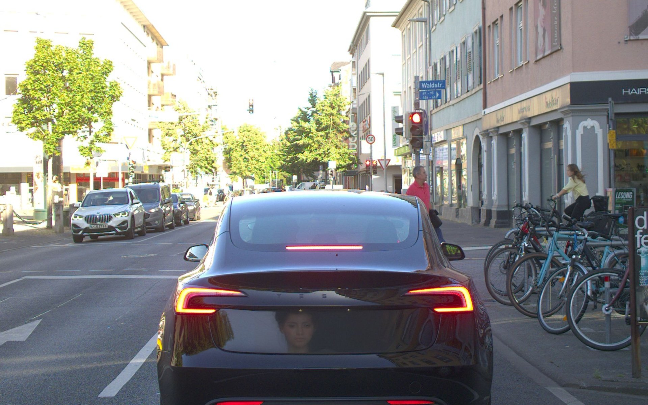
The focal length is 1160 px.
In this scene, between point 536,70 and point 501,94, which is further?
point 501,94

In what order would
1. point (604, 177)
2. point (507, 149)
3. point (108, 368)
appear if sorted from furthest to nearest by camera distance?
1. point (507, 149)
2. point (604, 177)
3. point (108, 368)

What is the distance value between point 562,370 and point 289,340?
4143 millimetres

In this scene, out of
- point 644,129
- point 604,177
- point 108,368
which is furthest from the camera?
point 644,129

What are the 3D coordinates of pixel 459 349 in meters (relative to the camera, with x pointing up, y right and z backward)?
(-0.74, 0.68, -5.71)

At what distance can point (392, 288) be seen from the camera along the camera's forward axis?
5708 mm

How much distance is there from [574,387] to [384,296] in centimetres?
336

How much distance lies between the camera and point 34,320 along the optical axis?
13066 mm

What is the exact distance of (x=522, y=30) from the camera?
35008 mm

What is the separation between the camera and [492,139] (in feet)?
133

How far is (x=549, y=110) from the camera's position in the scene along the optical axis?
3060 centimetres

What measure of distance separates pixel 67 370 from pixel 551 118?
23125 mm

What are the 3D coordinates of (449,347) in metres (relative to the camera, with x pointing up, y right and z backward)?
(-0.74, 0.64, -5.82)

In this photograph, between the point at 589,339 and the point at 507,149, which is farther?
the point at 507,149

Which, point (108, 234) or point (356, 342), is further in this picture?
point (108, 234)

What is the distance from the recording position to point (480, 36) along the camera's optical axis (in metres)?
42.3

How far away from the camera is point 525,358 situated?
402 inches

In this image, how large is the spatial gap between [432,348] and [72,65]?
40.4 m

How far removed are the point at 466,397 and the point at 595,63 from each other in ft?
73.6

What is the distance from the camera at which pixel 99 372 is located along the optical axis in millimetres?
9448

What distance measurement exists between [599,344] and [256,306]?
5065mm

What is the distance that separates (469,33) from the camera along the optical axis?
45854 millimetres

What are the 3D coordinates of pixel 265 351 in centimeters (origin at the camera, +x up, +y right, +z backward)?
(-75, -28, -574)
